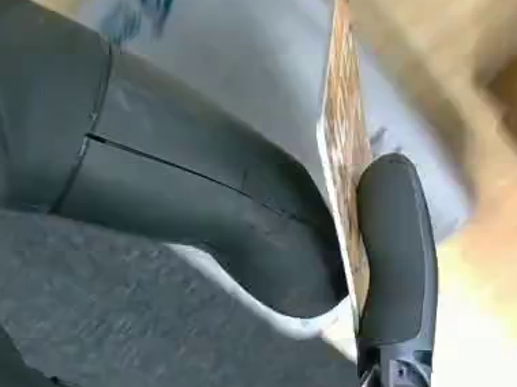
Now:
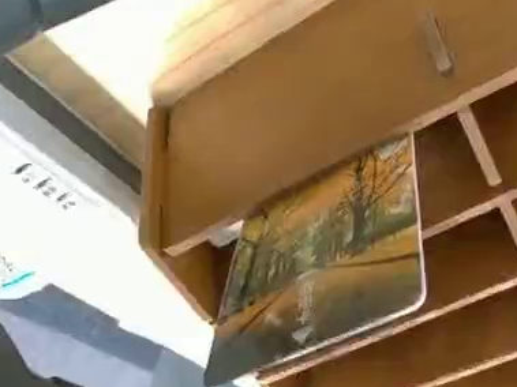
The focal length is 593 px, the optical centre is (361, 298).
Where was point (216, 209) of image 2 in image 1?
out of view
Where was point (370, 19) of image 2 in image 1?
out of view
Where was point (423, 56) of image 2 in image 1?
out of view
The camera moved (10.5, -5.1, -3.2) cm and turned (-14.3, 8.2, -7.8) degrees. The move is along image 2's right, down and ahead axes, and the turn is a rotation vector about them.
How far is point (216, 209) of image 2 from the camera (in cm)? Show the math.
Same point in image 1: out of view, so can't triangulate
Depth ≈ 17.7 cm
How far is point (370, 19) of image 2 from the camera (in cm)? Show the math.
Same point in image 1: out of view, so can't triangulate
Depth ≈ 18.4 cm
